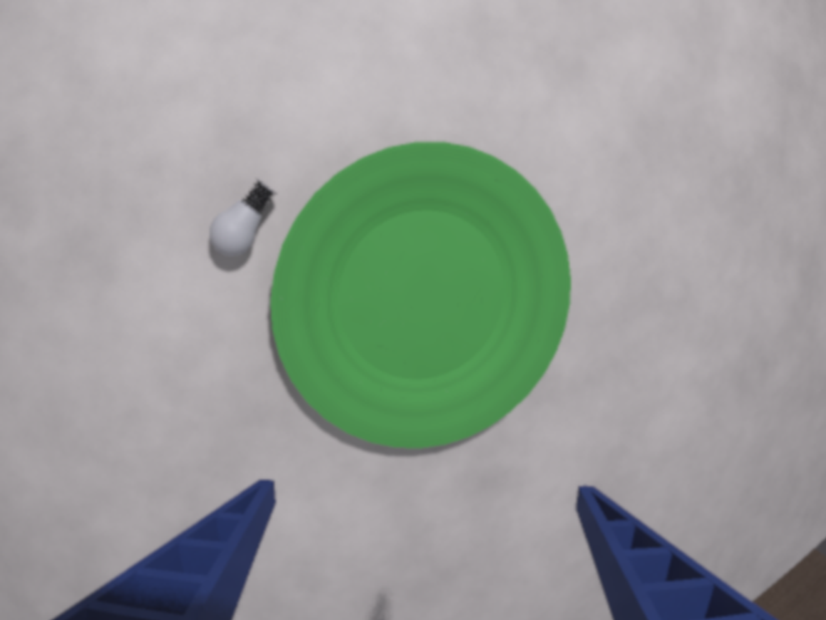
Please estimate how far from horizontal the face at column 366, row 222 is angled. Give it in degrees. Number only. 25
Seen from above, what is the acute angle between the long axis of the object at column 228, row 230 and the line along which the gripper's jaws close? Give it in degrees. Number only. 52
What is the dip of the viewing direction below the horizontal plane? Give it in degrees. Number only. 69
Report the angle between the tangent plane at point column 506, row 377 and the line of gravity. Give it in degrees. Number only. 71
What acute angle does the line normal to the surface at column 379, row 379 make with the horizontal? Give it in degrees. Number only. 66
